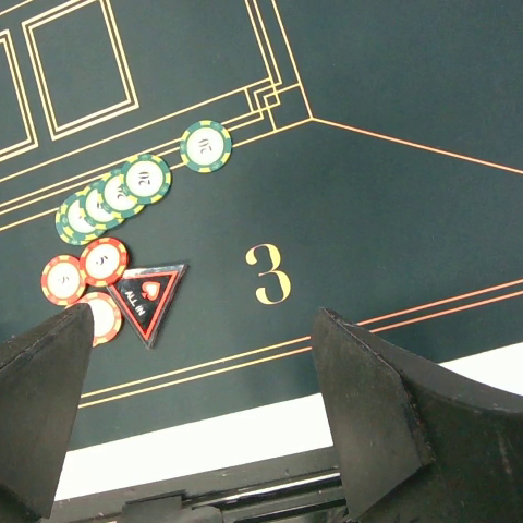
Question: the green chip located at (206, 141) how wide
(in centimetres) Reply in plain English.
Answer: The real-world width of the green chip located at (206, 141) is close to 3.9 centimetres.

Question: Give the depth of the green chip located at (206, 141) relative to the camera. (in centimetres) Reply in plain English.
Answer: The green chip located at (206, 141) lies at roughly 32.4 centimetres from the camera.

